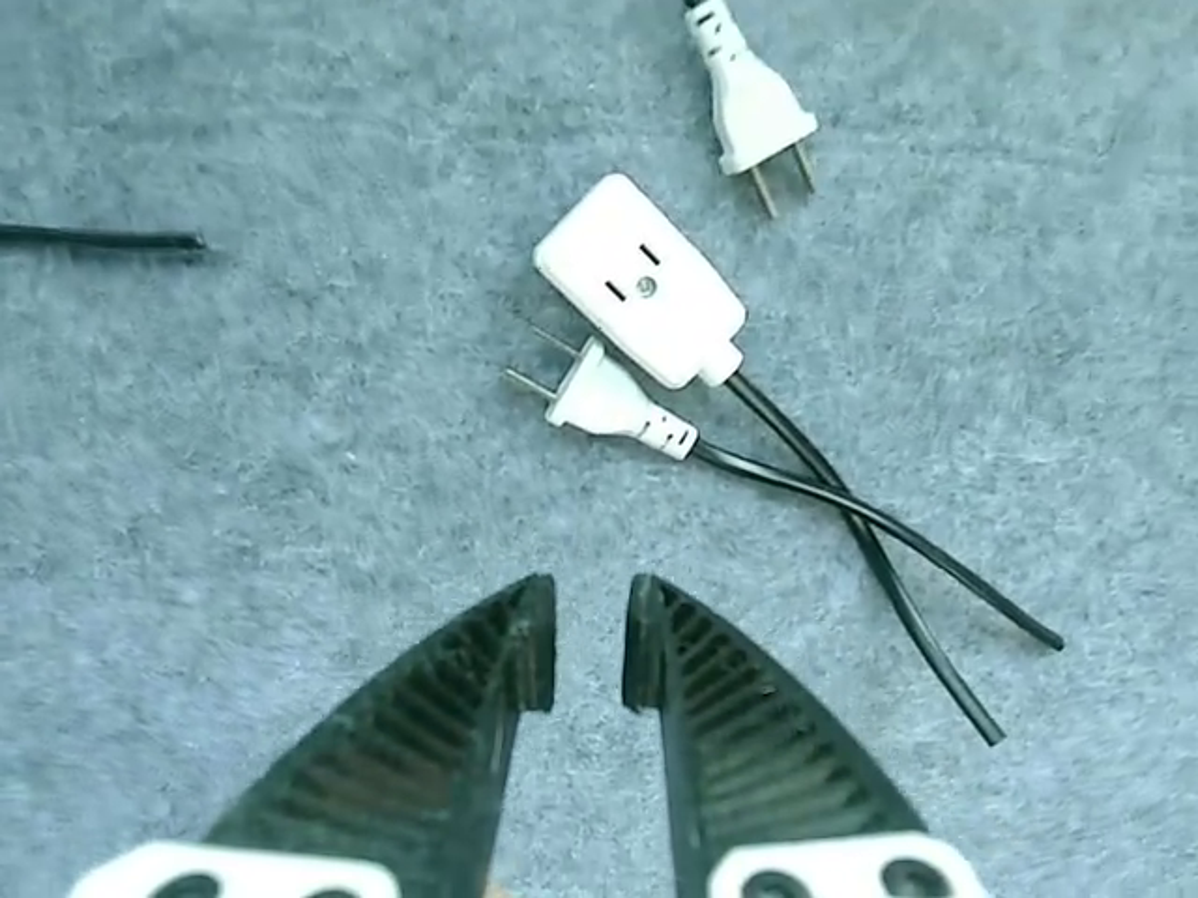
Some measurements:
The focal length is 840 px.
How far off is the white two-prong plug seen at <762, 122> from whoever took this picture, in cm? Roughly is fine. It's about 21 centimeters away.
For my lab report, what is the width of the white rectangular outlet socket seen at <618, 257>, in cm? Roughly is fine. Probably around 3 centimeters.
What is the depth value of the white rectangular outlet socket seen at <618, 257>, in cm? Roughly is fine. Roughly 20 centimeters from the viewpoint.
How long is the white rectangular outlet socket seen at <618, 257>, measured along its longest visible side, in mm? around 48 millimeters
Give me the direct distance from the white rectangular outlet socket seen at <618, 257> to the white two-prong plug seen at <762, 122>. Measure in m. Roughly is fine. I get 0.05 meters.
